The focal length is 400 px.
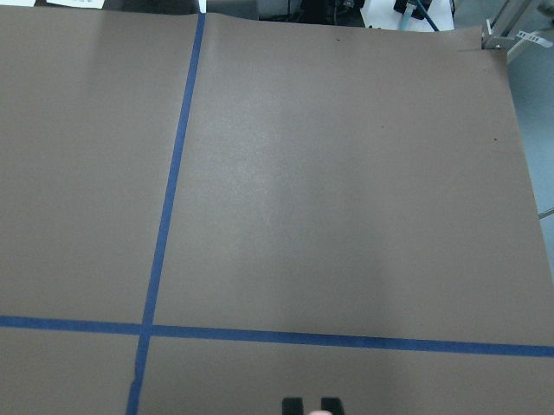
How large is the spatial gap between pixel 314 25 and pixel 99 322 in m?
0.448

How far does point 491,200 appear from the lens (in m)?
0.446

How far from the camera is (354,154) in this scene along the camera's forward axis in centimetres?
46.3

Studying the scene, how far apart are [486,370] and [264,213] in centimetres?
26.1

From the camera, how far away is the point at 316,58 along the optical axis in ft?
1.703

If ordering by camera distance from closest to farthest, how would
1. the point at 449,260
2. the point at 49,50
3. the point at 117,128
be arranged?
the point at 449,260 → the point at 117,128 → the point at 49,50

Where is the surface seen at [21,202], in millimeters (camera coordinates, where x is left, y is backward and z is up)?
(273, -424, 4)

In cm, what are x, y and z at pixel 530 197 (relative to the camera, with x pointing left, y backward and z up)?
(-28.3, -44.8, 1.0)

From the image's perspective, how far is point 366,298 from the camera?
396 mm

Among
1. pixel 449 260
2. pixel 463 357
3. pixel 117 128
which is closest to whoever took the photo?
pixel 463 357

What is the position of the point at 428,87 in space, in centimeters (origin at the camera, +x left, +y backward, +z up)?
(-19.1, -50.7, 15.0)

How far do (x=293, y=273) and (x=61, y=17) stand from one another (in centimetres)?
45.9

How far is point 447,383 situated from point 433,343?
36 millimetres

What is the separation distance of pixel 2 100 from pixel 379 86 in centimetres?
45.8

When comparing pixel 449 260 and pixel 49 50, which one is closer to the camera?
pixel 449 260

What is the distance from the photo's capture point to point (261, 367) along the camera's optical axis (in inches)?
14.48

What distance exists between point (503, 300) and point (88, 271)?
16.32 inches

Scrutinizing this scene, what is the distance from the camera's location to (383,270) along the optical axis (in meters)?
0.409

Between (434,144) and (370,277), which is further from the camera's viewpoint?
(434,144)

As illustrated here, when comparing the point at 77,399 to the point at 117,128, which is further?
the point at 117,128

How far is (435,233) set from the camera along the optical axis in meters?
0.427

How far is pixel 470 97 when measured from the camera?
0.503 meters

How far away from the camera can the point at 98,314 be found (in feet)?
1.251
